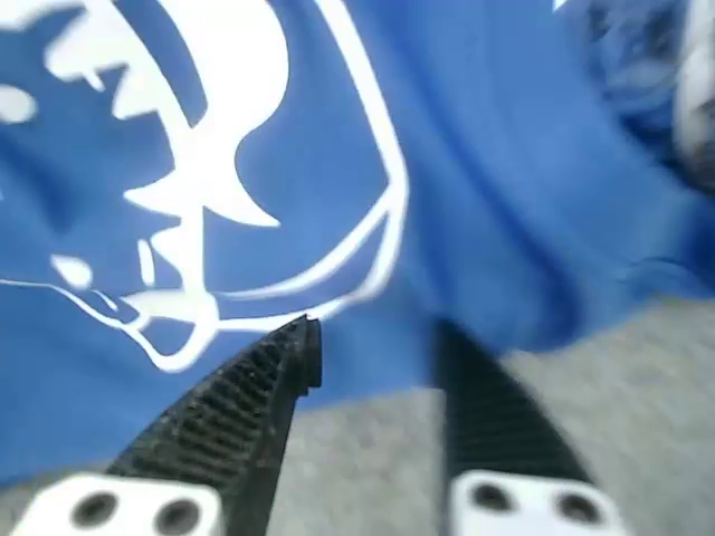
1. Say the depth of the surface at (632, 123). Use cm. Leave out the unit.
13.8
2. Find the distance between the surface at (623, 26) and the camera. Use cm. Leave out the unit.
13.0
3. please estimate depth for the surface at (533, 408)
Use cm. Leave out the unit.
9.8
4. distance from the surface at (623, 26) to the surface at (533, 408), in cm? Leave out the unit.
10.1
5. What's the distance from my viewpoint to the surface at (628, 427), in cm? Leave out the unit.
17.0
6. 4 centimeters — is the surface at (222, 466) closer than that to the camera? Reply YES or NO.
NO
